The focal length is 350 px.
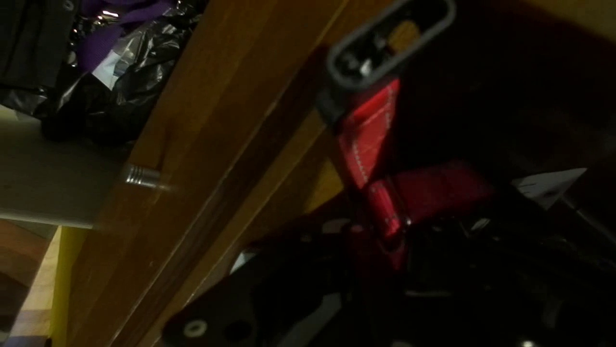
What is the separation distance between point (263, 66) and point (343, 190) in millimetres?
65

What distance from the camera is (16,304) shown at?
1698 millimetres

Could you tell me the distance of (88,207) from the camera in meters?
0.328

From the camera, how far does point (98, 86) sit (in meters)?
0.356

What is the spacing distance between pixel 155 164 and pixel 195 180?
0.196ft

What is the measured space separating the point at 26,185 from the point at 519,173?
1.284 ft

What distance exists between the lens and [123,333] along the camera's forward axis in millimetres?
203

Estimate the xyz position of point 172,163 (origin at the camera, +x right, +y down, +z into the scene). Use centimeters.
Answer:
(-7.8, -0.6, 19.9)

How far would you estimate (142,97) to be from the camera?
350 mm

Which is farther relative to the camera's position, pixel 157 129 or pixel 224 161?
pixel 157 129

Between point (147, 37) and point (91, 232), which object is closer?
point (91, 232)

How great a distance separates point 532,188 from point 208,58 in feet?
0.754

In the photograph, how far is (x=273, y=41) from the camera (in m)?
0.148

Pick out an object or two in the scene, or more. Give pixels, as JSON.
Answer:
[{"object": "pink band", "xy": [369, 135]}, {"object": "black oval ring", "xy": [391, 53]}]

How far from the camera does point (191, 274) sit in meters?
0.178

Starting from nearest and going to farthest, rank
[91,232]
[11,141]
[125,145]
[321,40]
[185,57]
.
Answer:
1. [321,40]
2. [185,57]
3. [91,232]
4. [11,141]
5. [125,145]

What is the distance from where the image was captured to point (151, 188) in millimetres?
212

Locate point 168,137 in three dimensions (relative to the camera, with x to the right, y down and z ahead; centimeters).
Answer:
(-8.5, -2.2, 21.1)
